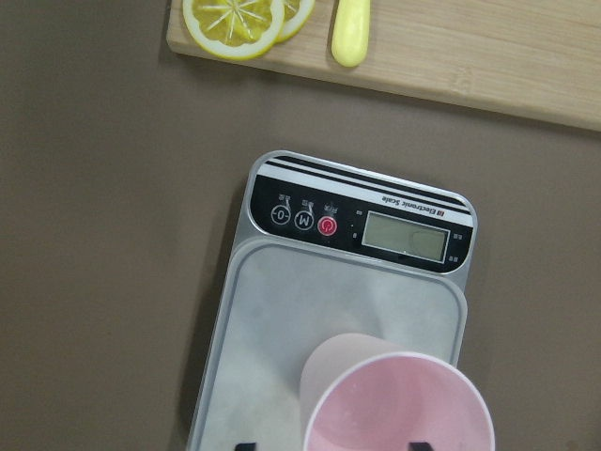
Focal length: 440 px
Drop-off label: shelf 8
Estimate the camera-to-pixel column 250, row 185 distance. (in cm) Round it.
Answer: 26 centimetres
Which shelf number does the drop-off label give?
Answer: The drop-off label gives shelf 8.
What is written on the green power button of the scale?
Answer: The power button is red rather than green, and it has a white power symbol on it.
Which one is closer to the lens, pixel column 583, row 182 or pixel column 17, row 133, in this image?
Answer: Pixel column 17, row 133
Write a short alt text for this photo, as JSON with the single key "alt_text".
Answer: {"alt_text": "Top-down view of a cup on an electronic device, with a wooden board at the top edge of the photo"}
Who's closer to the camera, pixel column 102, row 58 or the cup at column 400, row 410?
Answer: The cup at column 400, row 410
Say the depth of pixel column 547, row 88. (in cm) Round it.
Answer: 29 centimetres
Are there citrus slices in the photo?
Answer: Yes, there are yellow citrus slices near the top of the photo.
